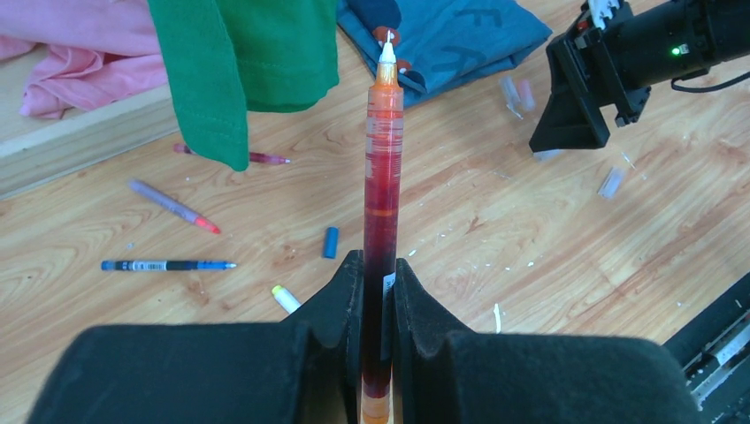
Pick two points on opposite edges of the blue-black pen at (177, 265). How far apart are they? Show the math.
Real size ≈ 12.1 cm
Endpoints: (101, 265), (235, 265)
Apparent size = 235 − 101 = 134 px
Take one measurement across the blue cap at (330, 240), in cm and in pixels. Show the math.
Real size ≈ 3.1 cm
Endpoints: (328, 258), (332, 227)
Apparent size = √((332 − 328)² + (258 − 227)²) = 31 px
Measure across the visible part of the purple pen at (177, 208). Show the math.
Real size ≈ 10.5 cm
Endpoints: (129, 181), (220, 232)
Apparent size = √((220 − 129)² + (232 − 181)²) = 104 px
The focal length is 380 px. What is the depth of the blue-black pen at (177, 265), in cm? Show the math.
Depth = focal length × real size ÷ apparent size = 380 × 12.1 ÷ 134 = 34.3 cm
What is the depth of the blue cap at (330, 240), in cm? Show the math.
Depth = focal length × real size ÷ apparent size = 380 × 3.1 ÷ 31 = 38.0 cm
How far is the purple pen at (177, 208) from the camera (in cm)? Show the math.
Depth = focal length × real size ÷ apparent size = 380 × 10.5 ÷ 104 = 38.4 cm
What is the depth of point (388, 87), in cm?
9.6
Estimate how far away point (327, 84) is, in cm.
22.0
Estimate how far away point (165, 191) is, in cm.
38.4
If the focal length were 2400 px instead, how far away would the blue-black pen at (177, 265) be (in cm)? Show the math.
Depth = focal length × real size ÷ apparent size = 2400 × 12.1 ÷ 134 = 216.7 cm
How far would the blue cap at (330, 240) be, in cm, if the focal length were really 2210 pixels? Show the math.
Depth = focal length × real size ÷ apparent size = 2210 × 3.1 ÷ 31 = 221.0 cm
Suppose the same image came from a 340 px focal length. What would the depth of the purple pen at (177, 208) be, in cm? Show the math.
Depth = focal length × real size ÷ apparent size = 340 × 10.5 ÷ 104 = 34.3 cm
